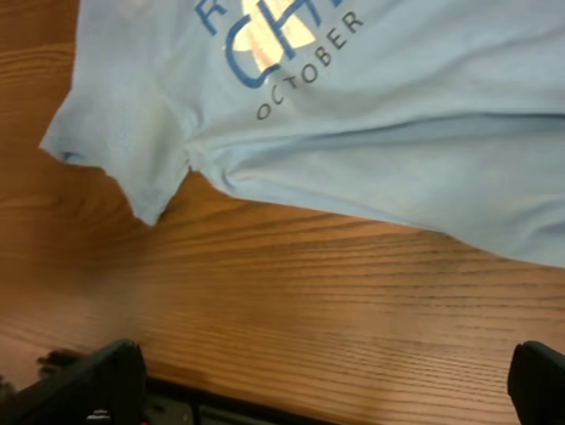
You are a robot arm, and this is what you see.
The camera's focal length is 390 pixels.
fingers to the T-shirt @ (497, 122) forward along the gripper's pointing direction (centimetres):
20
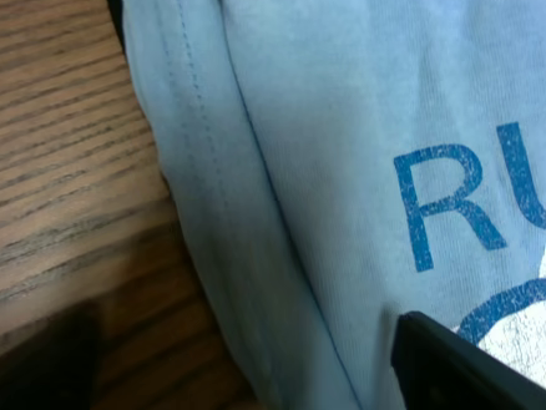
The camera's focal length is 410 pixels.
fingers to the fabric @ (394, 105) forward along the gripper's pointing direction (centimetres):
4
